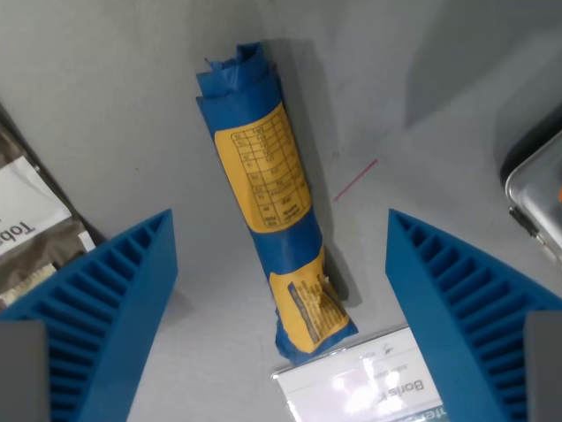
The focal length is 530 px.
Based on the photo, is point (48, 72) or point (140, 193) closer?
point (48, 72)

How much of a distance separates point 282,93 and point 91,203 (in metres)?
0.108

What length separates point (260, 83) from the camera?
212mm

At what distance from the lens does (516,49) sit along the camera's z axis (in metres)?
0.235

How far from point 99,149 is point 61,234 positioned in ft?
0.163

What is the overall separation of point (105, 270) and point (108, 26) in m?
0.150

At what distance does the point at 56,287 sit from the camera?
0.107 m

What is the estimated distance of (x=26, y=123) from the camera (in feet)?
0.815

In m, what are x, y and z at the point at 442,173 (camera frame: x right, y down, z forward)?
(0.078, -0.018, 0.259)

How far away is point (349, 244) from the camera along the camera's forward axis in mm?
274

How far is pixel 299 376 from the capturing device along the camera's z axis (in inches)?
12.06

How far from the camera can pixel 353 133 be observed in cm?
25.0

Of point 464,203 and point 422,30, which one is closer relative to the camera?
point 422,30

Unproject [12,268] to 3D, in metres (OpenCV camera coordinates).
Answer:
(-0.136, 0.029, 0.274)

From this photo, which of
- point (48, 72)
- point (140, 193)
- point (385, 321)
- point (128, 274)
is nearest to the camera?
point (128, 274)

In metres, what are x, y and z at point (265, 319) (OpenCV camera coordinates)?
(-0.008, 0.060, 0.292)

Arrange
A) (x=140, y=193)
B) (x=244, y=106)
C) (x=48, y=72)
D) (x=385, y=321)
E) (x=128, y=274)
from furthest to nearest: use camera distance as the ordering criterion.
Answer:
(x=385, y=321) > (x=140, y=193) > (x=48, y=72) > (x=244, y=106) > (x=128, y=274)

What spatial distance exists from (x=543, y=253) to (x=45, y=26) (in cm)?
26.0

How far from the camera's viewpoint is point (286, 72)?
0.239 metres

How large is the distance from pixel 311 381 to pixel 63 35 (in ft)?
0.719

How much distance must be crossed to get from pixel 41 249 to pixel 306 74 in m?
0.157

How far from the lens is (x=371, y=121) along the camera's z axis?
0.248m

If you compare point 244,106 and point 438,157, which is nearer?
point 244,106
